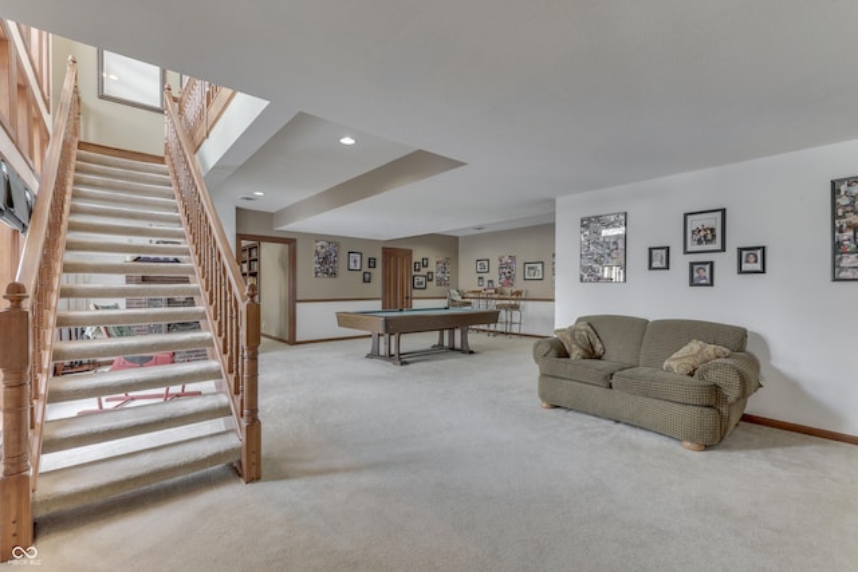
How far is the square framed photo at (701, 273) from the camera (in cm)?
377.1
